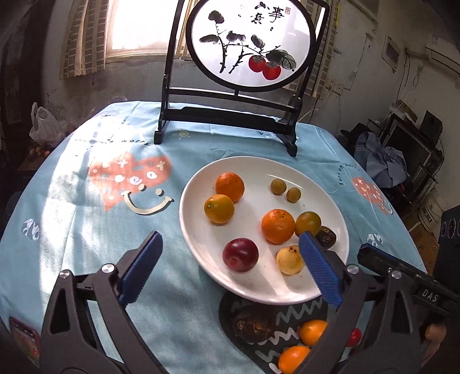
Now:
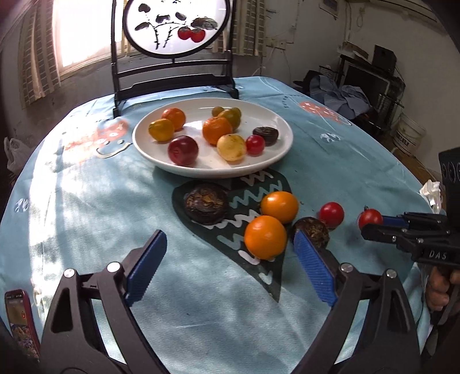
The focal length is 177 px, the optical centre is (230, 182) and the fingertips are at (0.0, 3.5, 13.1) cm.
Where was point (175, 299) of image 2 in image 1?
out of view
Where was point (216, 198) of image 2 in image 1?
[266, 326]
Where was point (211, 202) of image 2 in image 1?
[261, 329]
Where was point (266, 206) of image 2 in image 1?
[306, 335]
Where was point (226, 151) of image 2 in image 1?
[286, 267]
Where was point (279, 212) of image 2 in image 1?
[314, 341]
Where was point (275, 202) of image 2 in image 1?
[314, 331]
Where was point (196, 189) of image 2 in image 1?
[249, 314]
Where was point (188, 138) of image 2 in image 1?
[250, 243]
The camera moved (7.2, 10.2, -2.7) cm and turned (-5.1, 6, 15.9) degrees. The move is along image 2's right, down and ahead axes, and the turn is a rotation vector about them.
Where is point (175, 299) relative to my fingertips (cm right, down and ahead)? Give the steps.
Same point in image 1: out of view, so can't triangulate
Estimated depth ≈ 11.9 cm
Right of the camera ≈ -4.6 cm
Down from the camera ≈ 9.7 cm
Offset = (right, down, depth) − fingertips = (-4.6, 9.7, 11.9) − (0.0, 3.5, 13.1) = (-4.6, 6.2, -1.2) cm
Would the fingertips close on that exact spot? no
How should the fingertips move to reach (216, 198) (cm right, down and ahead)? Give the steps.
Same point in image 1: (266, 326)
Lens distortion: too large to triangulate
Estimated depth ≈ 17.6 cm
Right of the camera = (x − centre x) × depth / focal length = (216 − 230) × 17.6 / 177 = -1.4 cm
Down from the camera = (y − centre y) × depth / focal length = (198 − 182) × 17.6 / 177 = 1.6 cm
Offset = (right, down, depth) − fingertips = (-1.4, 1.6, 17.6) − (0.0, 3.5, 13.1) = (-1.4, -1.9, 4.5) cm
Would the fingertips close on that exact spot? no
